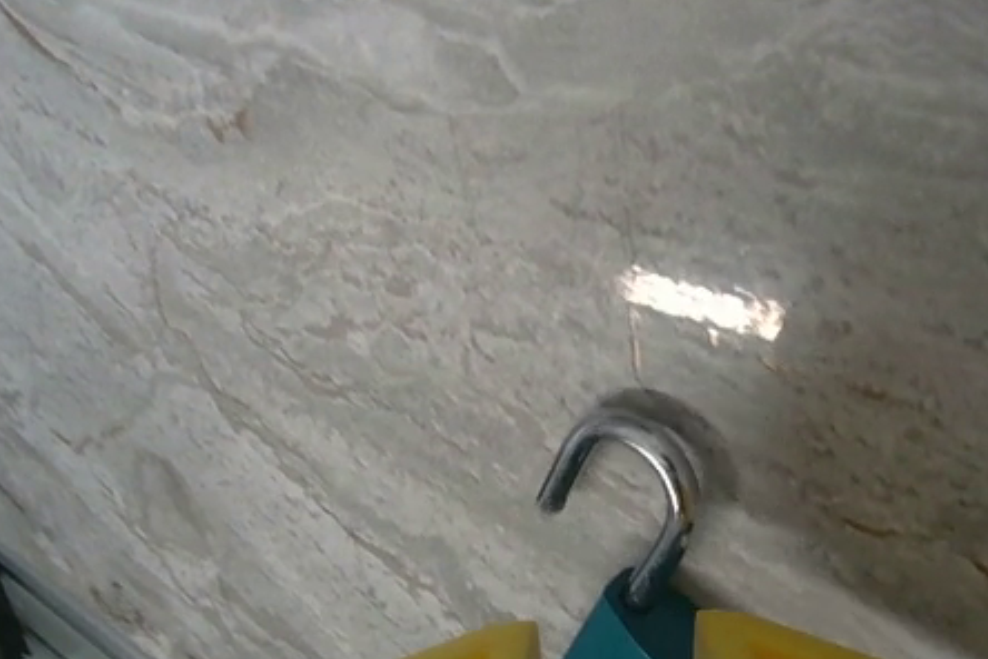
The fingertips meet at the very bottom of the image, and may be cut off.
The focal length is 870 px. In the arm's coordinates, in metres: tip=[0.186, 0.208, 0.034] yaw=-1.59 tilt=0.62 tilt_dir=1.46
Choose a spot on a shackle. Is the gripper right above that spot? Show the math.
Shackle: at (639, 461)
Where the gripper would land: (716, 554)
Error right in the picture: about -0.012 m
Error up in the picture: about 0.010 m
Picture right, in the arm's axes = (cos(yaw), sin(yaw)) = (cos(-1.59), sin(-1.59)) = (-0.019, -1.000)
Picture up, in the arm's axes = (-sin(yaw), cos(yaw)) = (1.000, -0.019)
Move = error right * picture right + error up * picture up = -0.012 * (-0.019, -1.000) + 0.010 * (1.000, -0.019) = (0.010, 0.012) m
Target = tip + move = (0.186, 0.208) + (0.010, 0.012) = (0.196, 0.220) m
Length of the move = sqrt(0.010^2 + 0.012^2) = 0.016 m
Lined up (within 0.02 m)? 0.016 < 0.02, so yes
